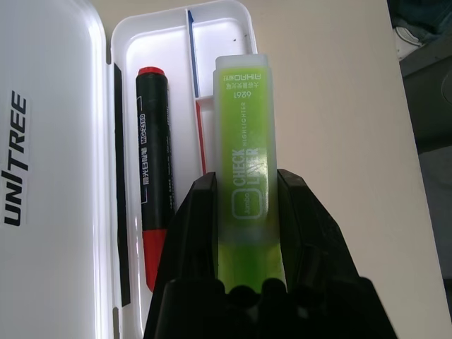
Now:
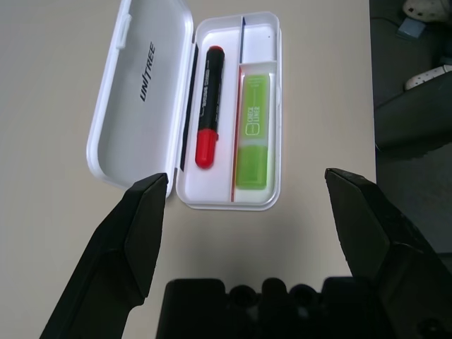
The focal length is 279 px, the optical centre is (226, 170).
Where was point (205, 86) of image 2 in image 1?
[143, 146]
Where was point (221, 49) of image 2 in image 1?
[159, 71]
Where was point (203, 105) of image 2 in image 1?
[144, 182]
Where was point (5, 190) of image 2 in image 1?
out of view
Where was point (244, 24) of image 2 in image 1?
[192, 21]
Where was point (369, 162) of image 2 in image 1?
[427, 252]
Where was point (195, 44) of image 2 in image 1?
[113, 65]
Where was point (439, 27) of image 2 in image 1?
out of view
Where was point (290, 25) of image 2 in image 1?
[266, 19]
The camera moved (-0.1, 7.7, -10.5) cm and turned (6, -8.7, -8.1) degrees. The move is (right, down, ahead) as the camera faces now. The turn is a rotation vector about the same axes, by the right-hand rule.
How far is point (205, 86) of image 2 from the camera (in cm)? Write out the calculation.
In image 1: (143, 146)
Lens distortion: small
With the camera's turn undone = (143, 146) rotated by (-6, 8.7, 8.1) degrees = (190, 167)
Disparity in y = 167 - 86 = 81 px
Pixels from centre = 167 - 170 = -3 px
Depth = (focal length * move down - pixels from centre * move ahead) / disparity = (279 * 7.7 - (-3) * (-10.5)) / 81 = (2148.3 - 31.5) / 81 = 2116.8 / 81 = 26.1 cm
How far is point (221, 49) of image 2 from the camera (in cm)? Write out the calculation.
In image 1: (159, 71)
Lens distortion: small
With the camera's turn undone = (159, 71) rotated by (-6, 8.7, 8.1) degrees = (216, 99)
Disparity in y = 99 - 49 = 50 px
Pixels from centre = 99 - 170 = -71 px
Depth = (focal length * move down - pixels from centre * move ahead) / disparity = (279 * 7.7 - (-71) * (-10.5)) / 50 = (2148.3 - 745.5) / 50 = 1402.8 / 50 = 28.1 cm
